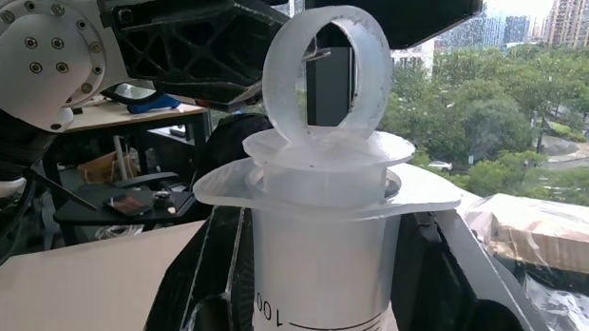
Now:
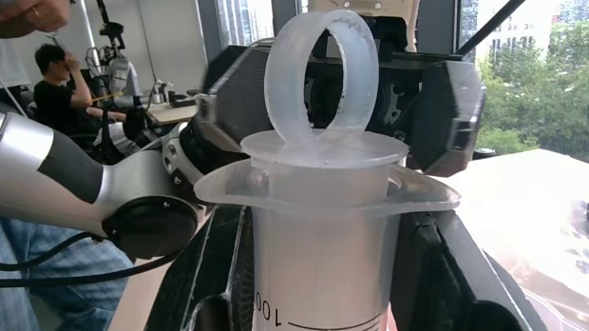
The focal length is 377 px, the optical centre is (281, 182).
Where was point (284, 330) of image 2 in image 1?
moved
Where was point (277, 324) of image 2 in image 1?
moved
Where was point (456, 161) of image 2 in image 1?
moved
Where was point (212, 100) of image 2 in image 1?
moved
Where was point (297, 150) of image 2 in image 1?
moved
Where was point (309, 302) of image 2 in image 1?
moved
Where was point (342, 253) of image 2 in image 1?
moved
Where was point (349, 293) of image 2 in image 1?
moved
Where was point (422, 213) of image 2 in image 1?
on the gripper
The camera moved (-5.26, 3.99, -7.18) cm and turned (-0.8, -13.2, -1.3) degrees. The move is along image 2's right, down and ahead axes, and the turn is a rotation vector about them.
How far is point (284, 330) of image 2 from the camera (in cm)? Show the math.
Same point in image 1: it moved, so can't triangulate
Estimated depth ≈ 8.5 cm
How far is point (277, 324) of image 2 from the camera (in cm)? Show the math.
Same point in image 1: it moved, so can't triangulate
Estimated depth ≈ 8.5 cm
